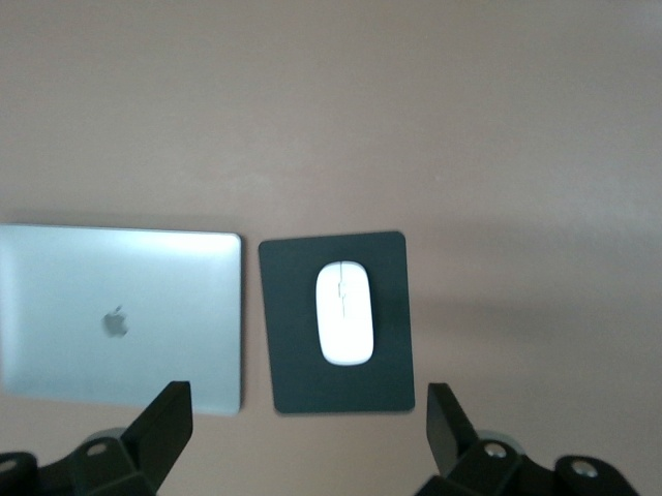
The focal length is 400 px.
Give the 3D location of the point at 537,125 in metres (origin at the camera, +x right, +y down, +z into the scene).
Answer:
(0.208, -0.130, 0.408)

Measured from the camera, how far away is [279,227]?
0.443 meters

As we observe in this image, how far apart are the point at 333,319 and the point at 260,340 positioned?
0.305 feet

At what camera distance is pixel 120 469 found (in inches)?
3.72

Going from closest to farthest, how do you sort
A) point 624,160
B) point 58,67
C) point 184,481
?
point 624,160 → point 58,67 → point 184,481

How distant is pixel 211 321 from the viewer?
454mm

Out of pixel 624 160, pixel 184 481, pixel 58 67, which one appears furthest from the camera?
pixel 184 481

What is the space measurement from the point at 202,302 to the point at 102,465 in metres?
0.368

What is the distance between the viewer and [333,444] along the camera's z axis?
1.517 feet

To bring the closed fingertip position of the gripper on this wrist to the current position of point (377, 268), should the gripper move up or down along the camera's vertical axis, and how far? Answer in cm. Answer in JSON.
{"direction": "up", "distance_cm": 4.5}

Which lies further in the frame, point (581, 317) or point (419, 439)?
point (419, 439)

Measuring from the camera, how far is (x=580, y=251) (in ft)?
1.367

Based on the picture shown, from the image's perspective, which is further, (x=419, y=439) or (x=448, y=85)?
(x=419, y=439)

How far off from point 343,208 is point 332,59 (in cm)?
15.7

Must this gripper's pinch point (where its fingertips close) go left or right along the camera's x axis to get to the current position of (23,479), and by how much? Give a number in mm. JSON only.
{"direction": "left", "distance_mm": 63}

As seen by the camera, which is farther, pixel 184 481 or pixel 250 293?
pixel 184 481

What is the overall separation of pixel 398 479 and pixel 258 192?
36.5 centimetres

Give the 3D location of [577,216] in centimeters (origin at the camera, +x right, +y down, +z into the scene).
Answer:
(25.3, -3.7, 41.3)

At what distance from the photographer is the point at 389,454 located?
45.8cm

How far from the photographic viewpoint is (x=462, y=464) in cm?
10.0

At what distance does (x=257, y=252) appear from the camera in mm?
448

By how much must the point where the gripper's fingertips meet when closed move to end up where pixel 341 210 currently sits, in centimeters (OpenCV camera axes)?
(1.9, -10.8, 27.1)

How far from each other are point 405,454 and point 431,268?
21.6 centimetres

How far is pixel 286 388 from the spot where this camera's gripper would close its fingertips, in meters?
0.315

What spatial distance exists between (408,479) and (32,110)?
0.605m

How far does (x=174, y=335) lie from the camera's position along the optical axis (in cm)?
46.1

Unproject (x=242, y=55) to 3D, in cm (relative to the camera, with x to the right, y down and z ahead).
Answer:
(-9.9, -21.2, 42.8)
